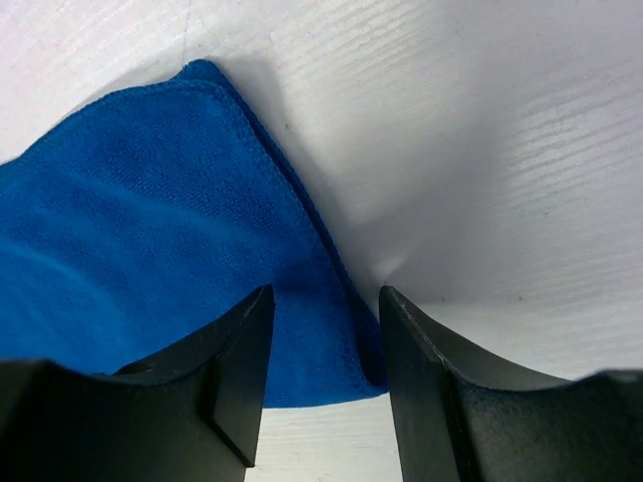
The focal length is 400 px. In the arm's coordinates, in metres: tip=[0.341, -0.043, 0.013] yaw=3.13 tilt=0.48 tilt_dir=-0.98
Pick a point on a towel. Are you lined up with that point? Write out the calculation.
Towel: pixel (157, 205)
Spot straight below the gripper: (326, 292)
Gap right in the picture ≈ -0.068 m
Gap up in the picture ≈ 0.028 m
Picture right, in the arm's axes = (cos(yaw), sin(yaw)) = (cos(3.13), sin(3.13)) = (-1.000, 0.012)
Picture up, in the arm's axes = (-sin(yaw), cos(yaw)) = (-0.012, -1.000)
Move = gap right · picture right + gap up · picture up = -0.068 · (-1.000, 0.012) + 0.028 · (-0.012, -1.000) = (0.068, -0.029) m
Goal = tip + move = (0.341, -0.043) + (0.068, -0.029) = (0.409, -0.072) m
Length of the move = √(0.068² + (-0.029)²) = 0.074 m
Lined up (within 0.02 m)? 0.074 ≥ 0.02, so no
